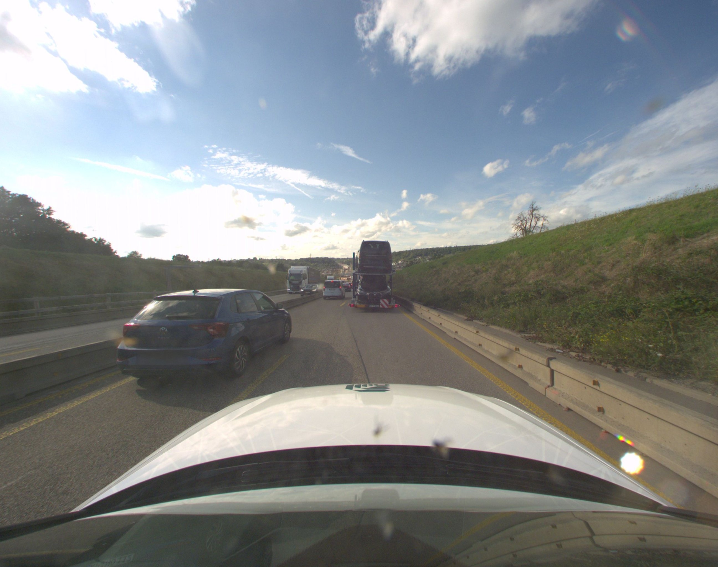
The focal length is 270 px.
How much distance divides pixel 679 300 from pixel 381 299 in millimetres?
9598

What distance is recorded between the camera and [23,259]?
4229cm

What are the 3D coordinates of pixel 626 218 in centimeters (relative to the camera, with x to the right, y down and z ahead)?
(1635, -394, 1674)

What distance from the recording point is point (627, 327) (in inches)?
204

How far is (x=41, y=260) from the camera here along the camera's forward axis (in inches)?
1756

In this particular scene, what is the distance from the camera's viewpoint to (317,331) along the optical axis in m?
8.43

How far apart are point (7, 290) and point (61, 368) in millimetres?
51158

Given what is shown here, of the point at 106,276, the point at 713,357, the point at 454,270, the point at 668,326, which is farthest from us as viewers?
the point at 106,276

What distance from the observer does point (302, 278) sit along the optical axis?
39.5 metres

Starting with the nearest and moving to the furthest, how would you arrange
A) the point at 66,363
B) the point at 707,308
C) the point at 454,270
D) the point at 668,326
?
the point at 66,363 → the point at 668,326 → the point at 707,308 → the point at 454,270

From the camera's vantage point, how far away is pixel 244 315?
4.79 metres

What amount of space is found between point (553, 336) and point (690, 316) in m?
2.16

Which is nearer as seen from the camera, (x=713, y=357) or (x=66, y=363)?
(x=713, y=357)

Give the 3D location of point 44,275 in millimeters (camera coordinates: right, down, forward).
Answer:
(-49334, -903, 41421)

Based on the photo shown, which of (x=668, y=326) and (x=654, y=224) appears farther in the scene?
(x=654, y=224)

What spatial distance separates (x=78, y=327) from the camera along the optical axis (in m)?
10.5

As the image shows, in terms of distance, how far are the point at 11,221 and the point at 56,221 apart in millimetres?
7402

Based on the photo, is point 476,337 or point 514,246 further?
point 514,246

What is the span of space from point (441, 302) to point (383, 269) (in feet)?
16.4

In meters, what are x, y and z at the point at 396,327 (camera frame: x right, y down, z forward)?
(1.12, 1.55, 9.21)

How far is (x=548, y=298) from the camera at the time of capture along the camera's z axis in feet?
38.0

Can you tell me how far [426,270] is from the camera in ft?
166

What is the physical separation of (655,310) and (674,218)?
1265cm
